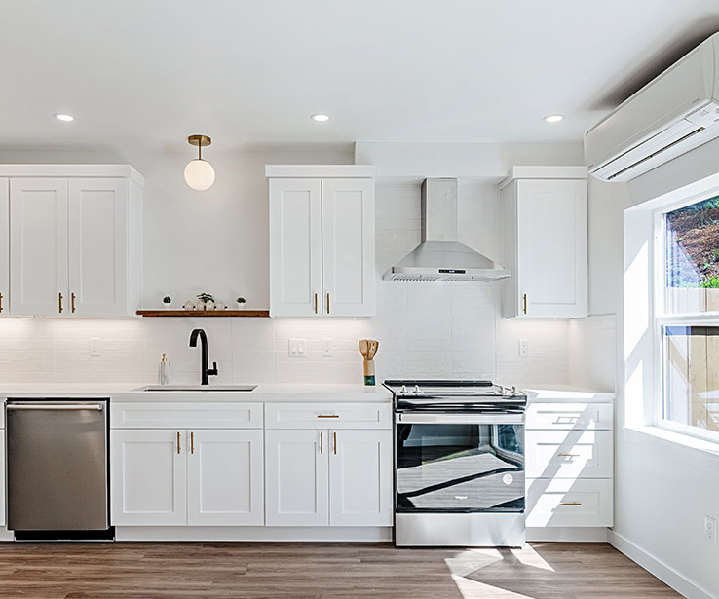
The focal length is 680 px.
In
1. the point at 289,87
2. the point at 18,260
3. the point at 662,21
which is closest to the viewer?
the point at 662,21

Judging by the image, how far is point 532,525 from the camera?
405 cm

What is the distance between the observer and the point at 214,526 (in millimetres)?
4000

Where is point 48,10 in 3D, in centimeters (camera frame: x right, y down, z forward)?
(-119, -110, 260)

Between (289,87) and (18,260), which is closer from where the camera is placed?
(289,87)

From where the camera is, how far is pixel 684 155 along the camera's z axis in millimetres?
3285

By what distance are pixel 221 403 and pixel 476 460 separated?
1549mm

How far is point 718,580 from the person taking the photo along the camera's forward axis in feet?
9.73

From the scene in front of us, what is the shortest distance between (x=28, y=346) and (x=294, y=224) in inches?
79.5

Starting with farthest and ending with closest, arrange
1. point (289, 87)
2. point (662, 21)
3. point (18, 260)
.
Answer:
1. point (18, 260)
2. point (289, 87)
3. point (662, 21)

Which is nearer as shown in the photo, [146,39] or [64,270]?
[146,39]

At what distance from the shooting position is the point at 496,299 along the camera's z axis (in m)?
4.75

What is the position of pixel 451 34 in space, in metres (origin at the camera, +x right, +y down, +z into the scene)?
(0.38, -1.10, 2.87)

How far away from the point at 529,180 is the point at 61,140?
10.0 feet

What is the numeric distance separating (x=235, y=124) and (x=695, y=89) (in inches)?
97.7

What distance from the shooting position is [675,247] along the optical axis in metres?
3.66

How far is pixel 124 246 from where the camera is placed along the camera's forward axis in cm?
434

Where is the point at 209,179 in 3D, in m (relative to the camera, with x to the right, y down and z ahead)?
(-0.90, -0.72, 4.07)

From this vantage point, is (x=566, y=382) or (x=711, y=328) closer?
(x=711, y=328)

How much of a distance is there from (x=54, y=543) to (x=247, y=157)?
9.10ft

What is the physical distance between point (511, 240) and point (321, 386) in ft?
5.21

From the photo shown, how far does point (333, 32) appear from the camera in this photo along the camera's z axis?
2.83 m

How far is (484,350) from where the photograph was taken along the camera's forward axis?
186 inches
